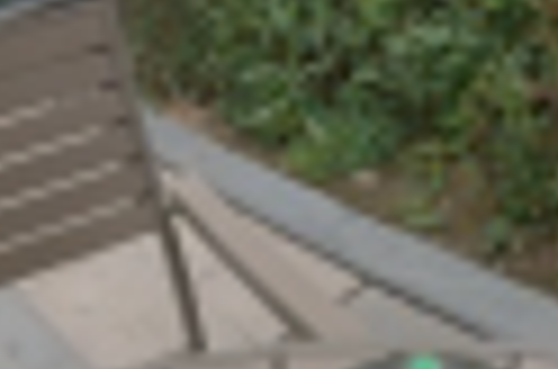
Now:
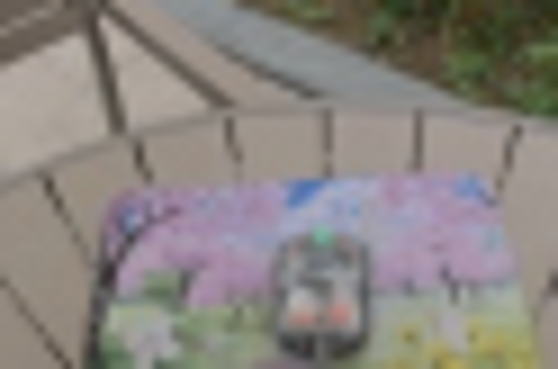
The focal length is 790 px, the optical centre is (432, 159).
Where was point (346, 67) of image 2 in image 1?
[459, 276]
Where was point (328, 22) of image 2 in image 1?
[442, 228]
